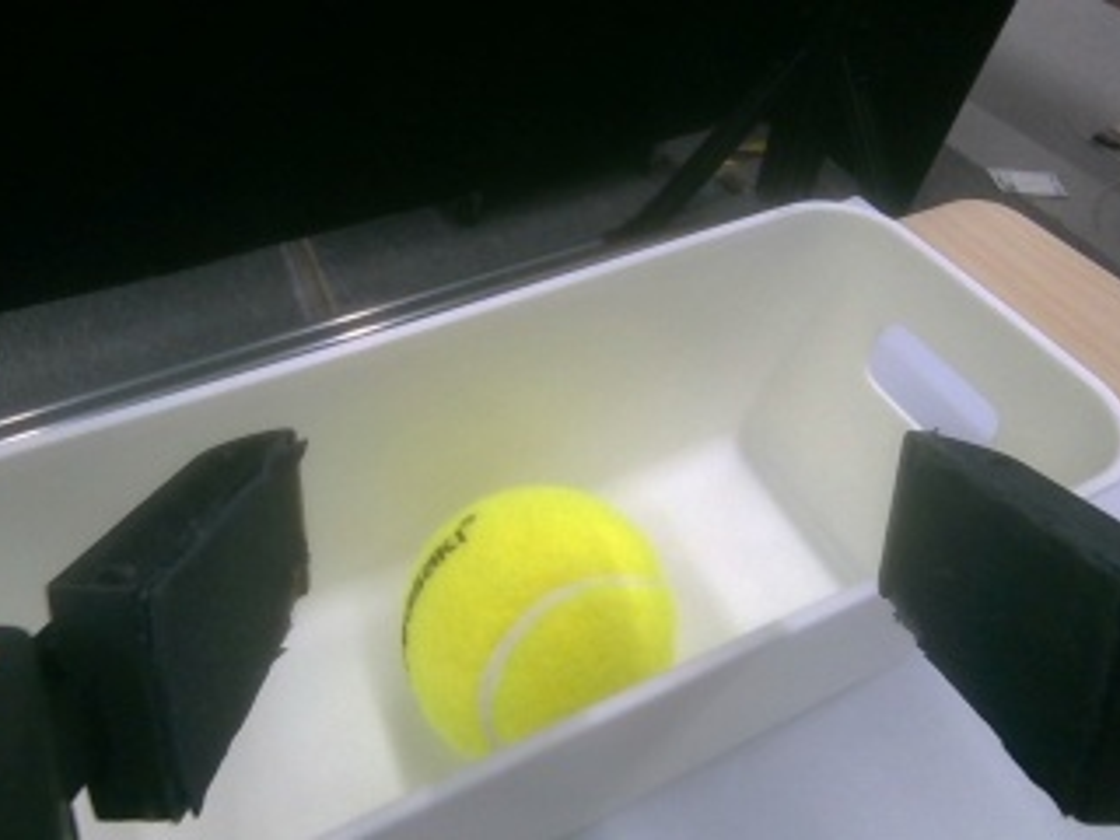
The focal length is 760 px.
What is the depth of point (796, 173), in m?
1.379
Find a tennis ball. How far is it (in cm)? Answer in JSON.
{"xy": [540, 617], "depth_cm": 15.8}
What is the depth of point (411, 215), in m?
1.430
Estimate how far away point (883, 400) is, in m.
0.211
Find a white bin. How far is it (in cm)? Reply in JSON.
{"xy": [705, 376], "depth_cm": 22.7}
